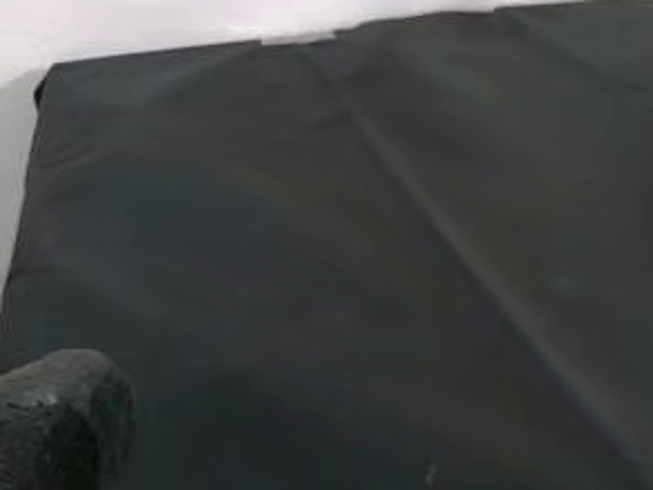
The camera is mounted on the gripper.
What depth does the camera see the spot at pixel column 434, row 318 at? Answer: 37.0 cm
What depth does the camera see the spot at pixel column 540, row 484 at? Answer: 27.9 cm
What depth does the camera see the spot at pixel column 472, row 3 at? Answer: 68.1 cm
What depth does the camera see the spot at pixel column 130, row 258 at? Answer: 42.6 cm
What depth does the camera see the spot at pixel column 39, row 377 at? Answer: 8.7 cm
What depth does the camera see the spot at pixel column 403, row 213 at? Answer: 44.5 cm
